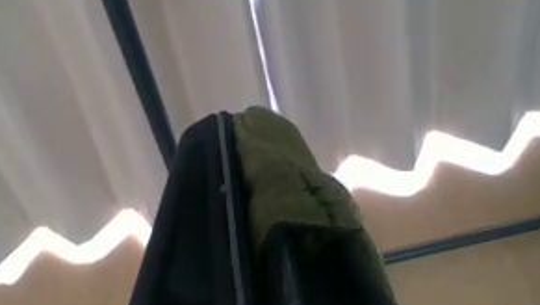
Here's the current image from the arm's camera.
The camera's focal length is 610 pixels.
Operator: Has the point at [492, 64] got more than 57 centimetres of space between it and the camera?
(A) No
(B) Yes
Robot: B
Operator: Work out which of the point at [15, 25] and the point at [373, 66] is closer to the camera.
(A) the point at [373, 66]
(B) the point at [15, 25]
Robot: B
Operator: Given 50 centimetres, is the point at [232, 43] nearer the camera than that?
(A) No
(B) Yes
Robot: A
Operator: Camera-to-point at [513, 123] range?
(A) 78.4 centimetres
(B) 121.8 centimetres
Robot: B
Operator: Depth to the point at [505, 196], please.
(A) 120.1 centimetres
(B) 56.6 centimetres
(C) 254.9 centimetres
Robot: A
